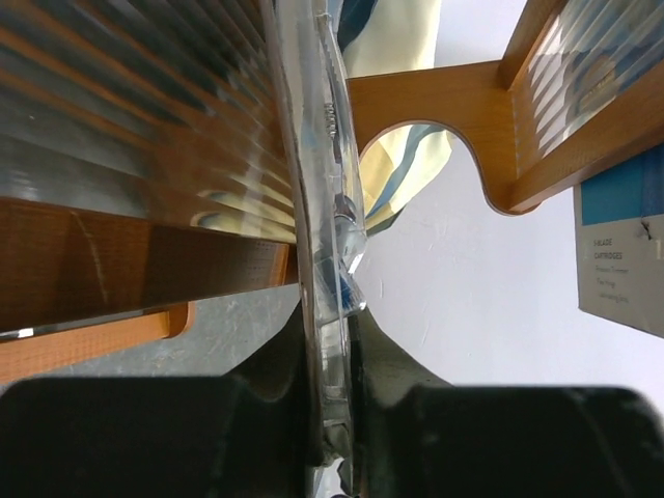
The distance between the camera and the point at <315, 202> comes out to 0.085 metres.
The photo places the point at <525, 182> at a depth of 0.246 metres.
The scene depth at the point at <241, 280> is 0.140 metres.
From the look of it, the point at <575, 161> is 0.169 metres from the camera.
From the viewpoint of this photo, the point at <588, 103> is 0.171 metres away.
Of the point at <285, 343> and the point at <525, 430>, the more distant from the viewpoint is the point at <285, 343>.
